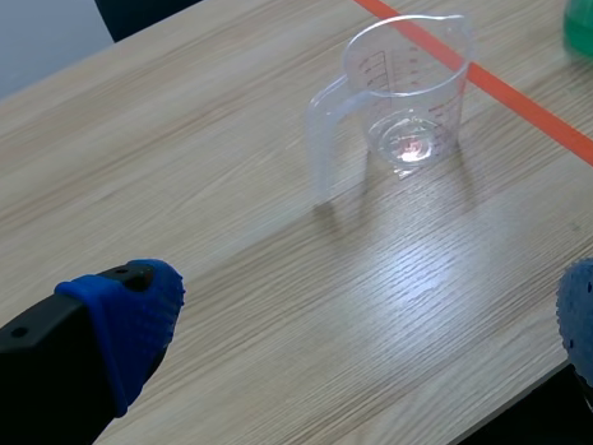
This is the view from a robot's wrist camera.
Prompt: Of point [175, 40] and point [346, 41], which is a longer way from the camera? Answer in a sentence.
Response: Ranking point [175, 40] and point [346, 41] by depth, the farther comes out as point [175, 40].

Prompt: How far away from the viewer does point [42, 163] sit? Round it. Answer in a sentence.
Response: Relative to the camera, point [42, 163] sits at a depth of 52 cm.

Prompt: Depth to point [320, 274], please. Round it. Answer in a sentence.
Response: Point [320, 274] is at a depth of 36 cm.

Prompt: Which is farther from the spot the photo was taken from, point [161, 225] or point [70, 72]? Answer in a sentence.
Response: Between point [70, 72] and point [161, 225], the one that lies farther from the camera is point [70, 72].

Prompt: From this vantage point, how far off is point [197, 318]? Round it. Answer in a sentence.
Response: The depth of point [197, 318] is 36 cm.

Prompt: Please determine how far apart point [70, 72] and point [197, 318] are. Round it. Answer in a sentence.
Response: The distance separating point [70, 72] and point [197, 318] is roughly 41 cm.

